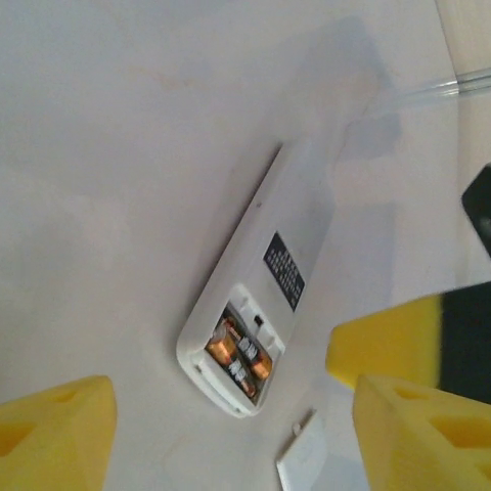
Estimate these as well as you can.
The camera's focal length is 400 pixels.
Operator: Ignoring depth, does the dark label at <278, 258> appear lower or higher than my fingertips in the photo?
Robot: higher
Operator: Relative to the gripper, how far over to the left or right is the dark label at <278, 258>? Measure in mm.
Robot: 20 millimeters right
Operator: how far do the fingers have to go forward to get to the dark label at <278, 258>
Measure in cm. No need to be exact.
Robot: 9 centimeters
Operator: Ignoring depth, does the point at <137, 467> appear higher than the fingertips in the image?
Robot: no
